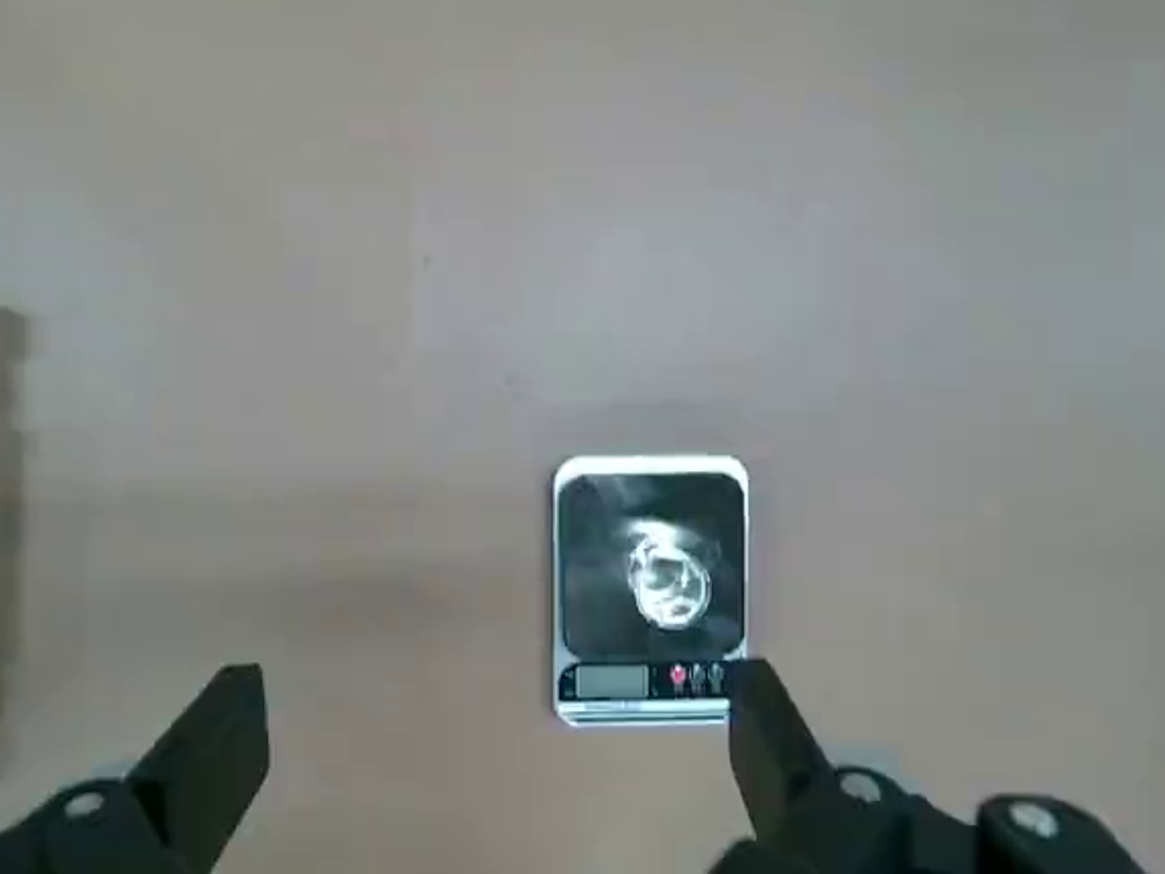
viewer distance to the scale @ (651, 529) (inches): 23.2
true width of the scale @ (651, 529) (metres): 0.146
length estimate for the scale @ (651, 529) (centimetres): 20.5
